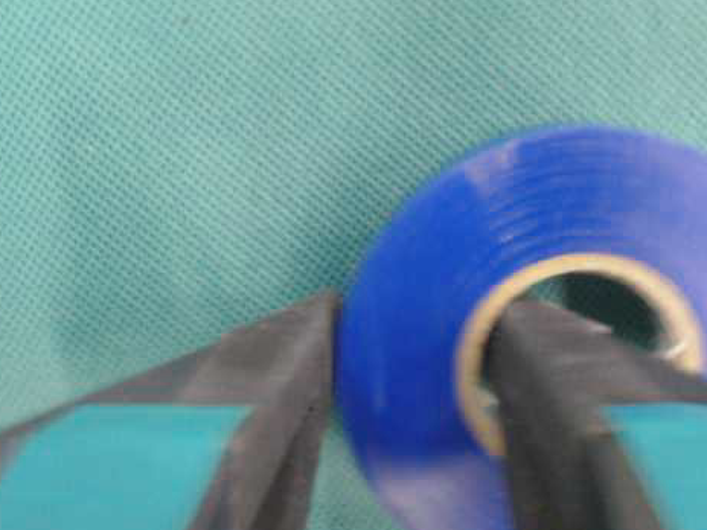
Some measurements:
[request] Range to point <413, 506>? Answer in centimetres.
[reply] approx. 14.6 centimetres
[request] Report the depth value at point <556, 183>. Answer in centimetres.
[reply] approx. 13.9 centimetres
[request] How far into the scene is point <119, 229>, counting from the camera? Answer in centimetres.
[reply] approx. 16.7 centimetres
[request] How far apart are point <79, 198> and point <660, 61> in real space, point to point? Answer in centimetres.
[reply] approx. 10.0 centimetres
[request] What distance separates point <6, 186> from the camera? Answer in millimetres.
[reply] approx. 167 millimetres
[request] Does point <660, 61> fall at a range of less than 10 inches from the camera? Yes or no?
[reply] yes
